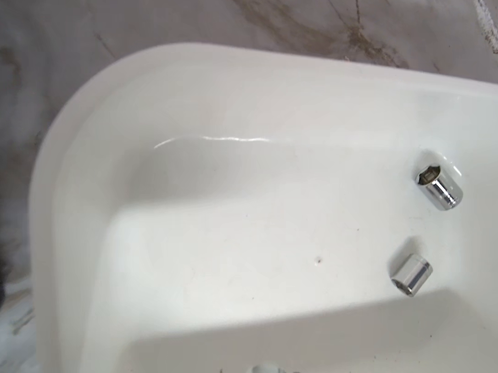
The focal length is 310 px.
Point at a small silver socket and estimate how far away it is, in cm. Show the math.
Pixel: (413, 273)
Opposite edges: (400, 289), (424, 259)
Apparent size = sqrt((424 - 400)^2 + (289 - 259)^2) = 38 px
True size ≈ 2.3 cm
Distance from the camera = focal length * true size / apparent size = 310 * 2.3 / 38 = 18.8 cm
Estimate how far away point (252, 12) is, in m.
0.157
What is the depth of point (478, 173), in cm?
19.8
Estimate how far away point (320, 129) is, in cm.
16.6
